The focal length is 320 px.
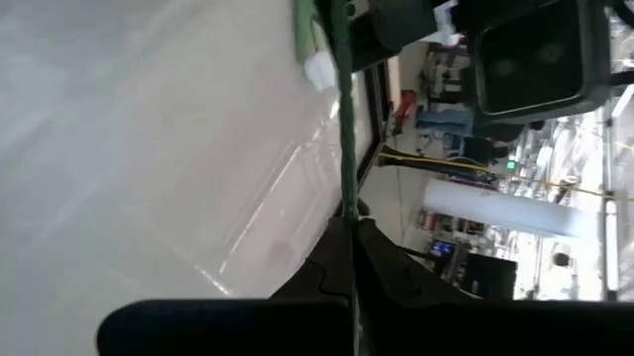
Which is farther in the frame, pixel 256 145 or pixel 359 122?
pixel 359 122

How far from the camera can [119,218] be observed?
0.694 feet

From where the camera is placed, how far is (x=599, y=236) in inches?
125.66

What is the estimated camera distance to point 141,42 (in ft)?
0.65

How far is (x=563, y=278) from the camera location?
11.142 ft

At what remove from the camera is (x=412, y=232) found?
3.61m

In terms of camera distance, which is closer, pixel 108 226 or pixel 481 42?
pixel 481 42

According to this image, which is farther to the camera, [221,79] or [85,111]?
[221,79]

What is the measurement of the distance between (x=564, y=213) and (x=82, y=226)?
4.07m

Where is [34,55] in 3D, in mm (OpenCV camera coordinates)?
(-141, -61, 156)

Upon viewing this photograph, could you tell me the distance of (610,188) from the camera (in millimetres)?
3226

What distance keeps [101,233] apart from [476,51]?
0.805ft

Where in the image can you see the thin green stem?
(346, 138)

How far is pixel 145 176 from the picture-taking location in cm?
22.1

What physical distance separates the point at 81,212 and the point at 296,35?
25.4cm

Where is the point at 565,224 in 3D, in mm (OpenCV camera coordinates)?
(2500, 466, 3258)

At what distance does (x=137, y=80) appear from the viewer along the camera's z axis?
0.20m

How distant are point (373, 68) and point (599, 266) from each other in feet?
13.15
